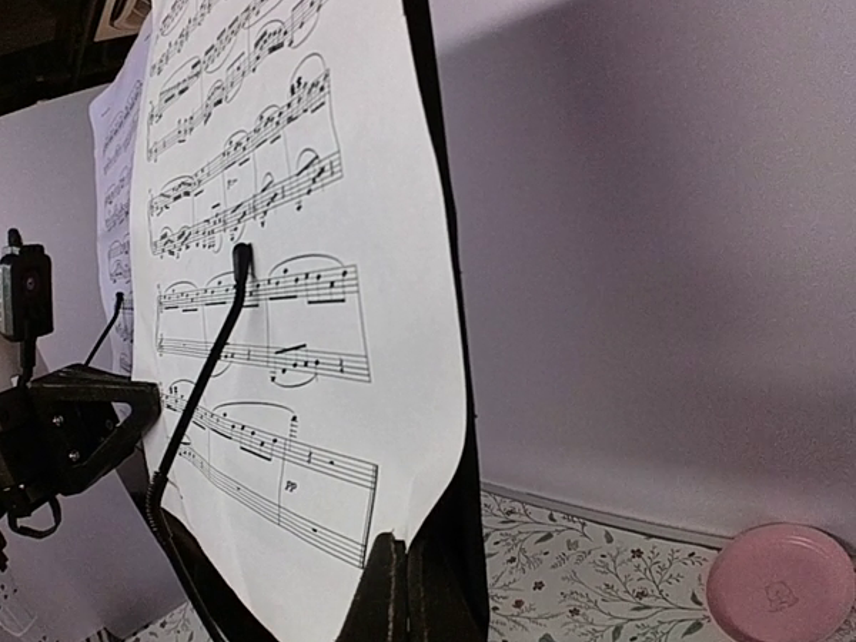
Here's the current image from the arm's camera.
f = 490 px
- lateral and vertical TCP move to the page located at x=283, y=141: left 0.032 meters, then up 0.074 meters
- the page located at x=283, y=141 depth: 0.121 meters
